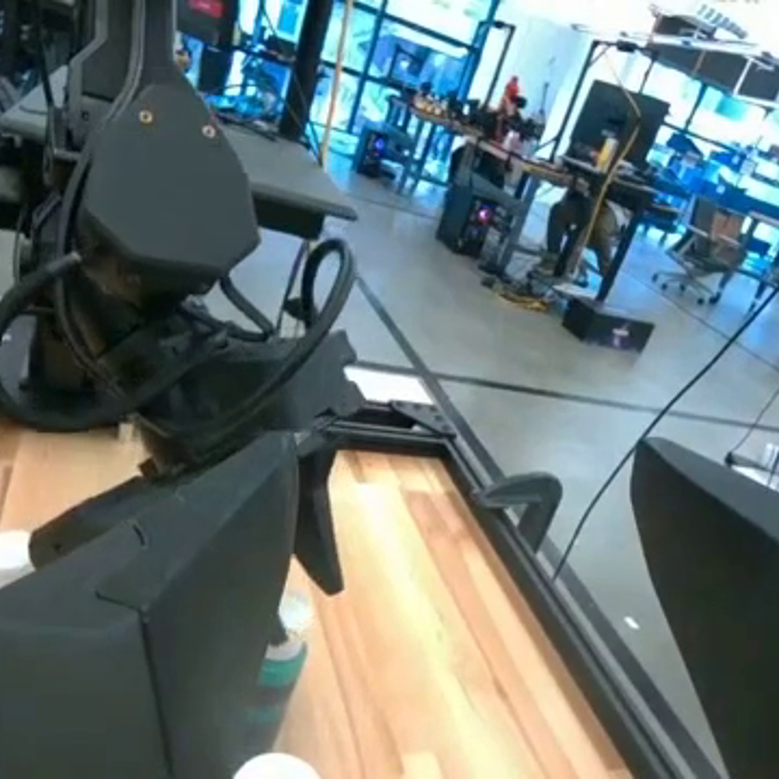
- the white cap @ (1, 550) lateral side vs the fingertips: left
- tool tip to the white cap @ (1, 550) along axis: 17.4 cm
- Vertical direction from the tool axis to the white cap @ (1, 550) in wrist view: down
